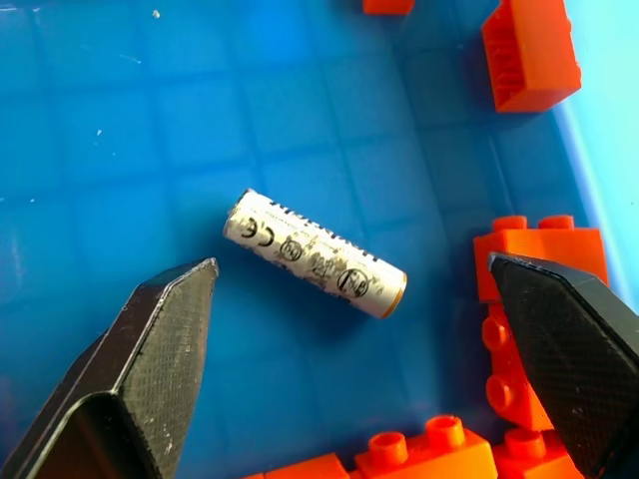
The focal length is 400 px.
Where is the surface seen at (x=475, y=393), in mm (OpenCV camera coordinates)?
(47, 44, 113)

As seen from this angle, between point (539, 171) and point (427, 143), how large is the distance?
36mm

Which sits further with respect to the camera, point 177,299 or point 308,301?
point 308,301

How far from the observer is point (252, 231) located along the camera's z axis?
0.097 m

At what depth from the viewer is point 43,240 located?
4.02 inches

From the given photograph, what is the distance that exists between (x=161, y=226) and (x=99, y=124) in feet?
0.112

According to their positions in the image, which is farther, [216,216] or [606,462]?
[216,216]

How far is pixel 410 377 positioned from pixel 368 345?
0.015 metres

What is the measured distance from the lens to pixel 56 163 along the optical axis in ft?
0.347

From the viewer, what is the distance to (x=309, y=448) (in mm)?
104

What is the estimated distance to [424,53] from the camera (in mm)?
129

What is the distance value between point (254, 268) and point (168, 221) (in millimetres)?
27

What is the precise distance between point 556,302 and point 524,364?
20mm

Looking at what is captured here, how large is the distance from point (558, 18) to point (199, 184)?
0.372 feet

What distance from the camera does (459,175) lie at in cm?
12.3

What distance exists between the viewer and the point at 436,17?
13.1 centimetres

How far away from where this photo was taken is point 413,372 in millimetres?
112

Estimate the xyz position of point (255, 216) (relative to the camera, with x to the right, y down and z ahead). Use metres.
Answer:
(-0.014, -0.006, 0.097)

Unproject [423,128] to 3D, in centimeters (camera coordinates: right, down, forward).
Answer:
(3.5, -3.5, 12.5)

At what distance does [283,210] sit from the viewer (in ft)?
0.331

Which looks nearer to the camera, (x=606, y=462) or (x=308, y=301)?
(x=606, y=462)
